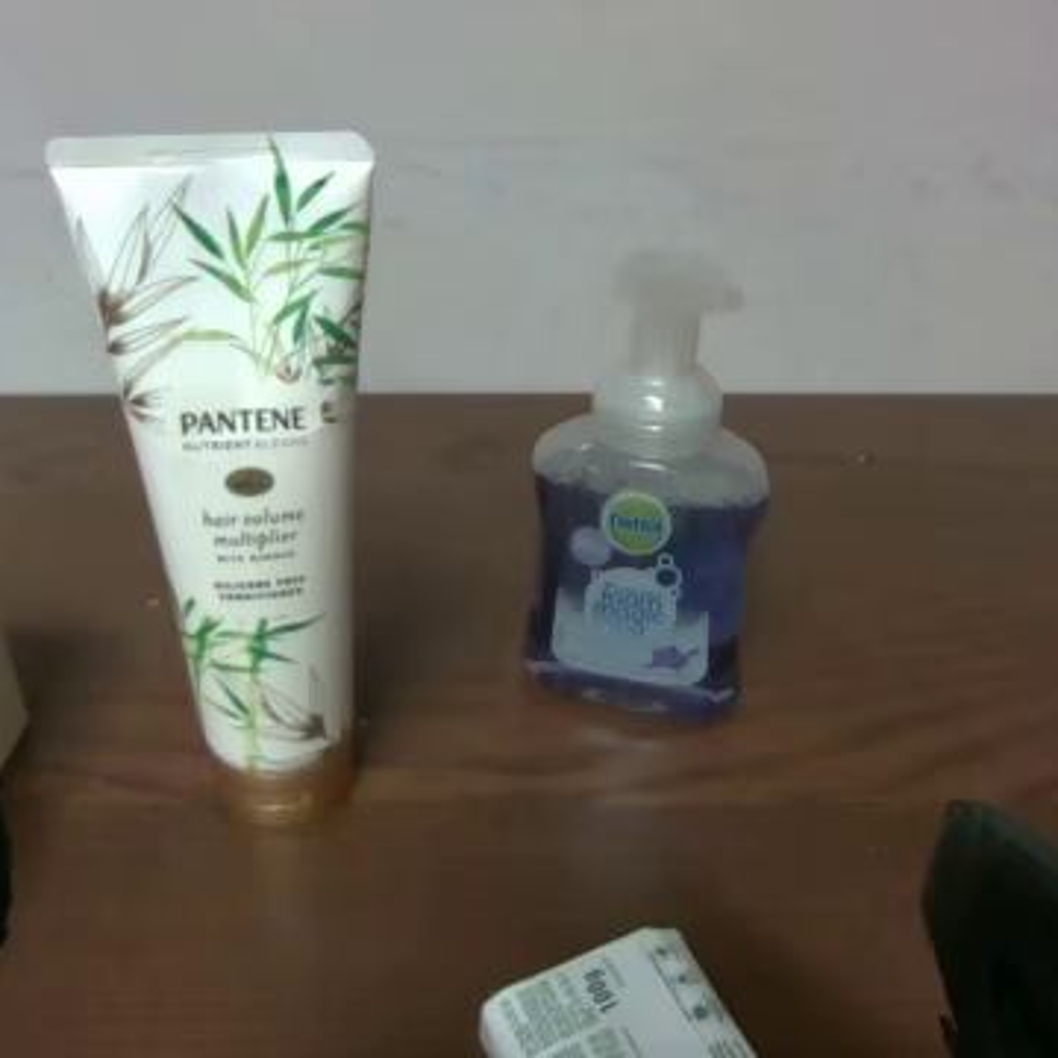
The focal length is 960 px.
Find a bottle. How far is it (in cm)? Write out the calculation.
Location: (650, 480)
Endpoints: (535, 481), (767, 489)
Size in the image = sqrt((767 - 535)**2 + (489 - 481)**2) = 232 px
True size ~ 7.7 cm
Depth = focal length * true size / size in the image = 960 * 7.7 / 232 = 31.9 cm
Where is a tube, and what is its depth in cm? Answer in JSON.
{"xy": [213, 218], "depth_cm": 22.8}
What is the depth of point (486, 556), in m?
0.452
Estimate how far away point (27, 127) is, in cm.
53.4
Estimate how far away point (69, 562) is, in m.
0.448
